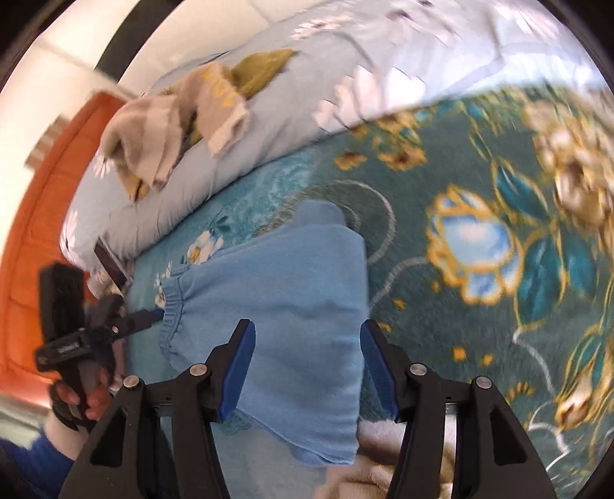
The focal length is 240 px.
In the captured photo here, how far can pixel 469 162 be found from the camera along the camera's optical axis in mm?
135

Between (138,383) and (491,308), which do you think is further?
(491,308)

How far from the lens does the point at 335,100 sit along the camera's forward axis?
19.6 centimetres

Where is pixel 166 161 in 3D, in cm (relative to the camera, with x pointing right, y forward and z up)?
(-28.6, 38.9, 20.8)

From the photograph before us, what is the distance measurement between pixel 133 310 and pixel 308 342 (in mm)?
531

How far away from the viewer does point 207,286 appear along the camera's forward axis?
7.42 inches

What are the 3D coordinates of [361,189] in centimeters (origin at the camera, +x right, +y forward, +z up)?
(4.8, 19.1, 6.3)

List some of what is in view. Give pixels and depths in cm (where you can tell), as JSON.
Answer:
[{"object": "pale cloth", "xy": [376, 453], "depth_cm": 11.5}, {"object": "bed cover", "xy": [537, 192]}]

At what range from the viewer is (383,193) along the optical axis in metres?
0.178

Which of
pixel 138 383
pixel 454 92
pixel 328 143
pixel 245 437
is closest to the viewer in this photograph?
pixel 138 383

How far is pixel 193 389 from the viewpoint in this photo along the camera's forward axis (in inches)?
2.42

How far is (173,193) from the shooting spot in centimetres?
36.2

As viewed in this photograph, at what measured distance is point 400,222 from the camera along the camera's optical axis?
16.3 cm

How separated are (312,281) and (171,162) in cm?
43.5

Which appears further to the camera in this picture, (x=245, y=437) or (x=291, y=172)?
(x=291, y=172)

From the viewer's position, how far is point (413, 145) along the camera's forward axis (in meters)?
0.170

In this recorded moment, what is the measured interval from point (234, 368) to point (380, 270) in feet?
0.396

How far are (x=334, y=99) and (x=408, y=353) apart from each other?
237 mm
